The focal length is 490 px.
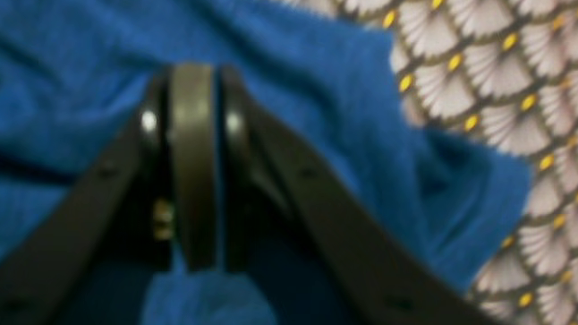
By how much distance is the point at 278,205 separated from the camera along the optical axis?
0.271 feet

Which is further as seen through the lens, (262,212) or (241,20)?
(241,20)

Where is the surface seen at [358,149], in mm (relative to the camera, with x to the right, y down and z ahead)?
(25, -5, 192)

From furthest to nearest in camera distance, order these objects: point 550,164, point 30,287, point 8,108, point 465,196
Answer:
1. point 550,164
2. point 465,196
3. point 8,108
4. point 30,287

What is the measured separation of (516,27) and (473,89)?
0.035 meters

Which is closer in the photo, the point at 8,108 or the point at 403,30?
the point at 8,108

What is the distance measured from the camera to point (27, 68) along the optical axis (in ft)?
0.458

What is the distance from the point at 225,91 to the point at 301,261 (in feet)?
0.134

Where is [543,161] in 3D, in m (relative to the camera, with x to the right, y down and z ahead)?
(0.114, -0.001, 0.246)

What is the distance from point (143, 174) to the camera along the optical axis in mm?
86

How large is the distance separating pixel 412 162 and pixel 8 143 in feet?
0.460

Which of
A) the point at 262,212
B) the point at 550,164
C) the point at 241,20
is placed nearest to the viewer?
the point at 262,212

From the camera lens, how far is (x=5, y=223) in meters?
0.120

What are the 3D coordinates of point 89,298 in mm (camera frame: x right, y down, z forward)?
(-28, 19, 65)

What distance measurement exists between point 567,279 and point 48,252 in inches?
10.19

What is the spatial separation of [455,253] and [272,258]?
129 millimetres

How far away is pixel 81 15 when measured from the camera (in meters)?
0.149

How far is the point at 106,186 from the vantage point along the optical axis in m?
0.078

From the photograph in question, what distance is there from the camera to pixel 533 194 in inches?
9.62

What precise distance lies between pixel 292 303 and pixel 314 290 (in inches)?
0.45

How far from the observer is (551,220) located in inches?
9.87

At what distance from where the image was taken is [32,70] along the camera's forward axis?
0.140 metres

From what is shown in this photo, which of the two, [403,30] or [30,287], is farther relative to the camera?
[403,30]
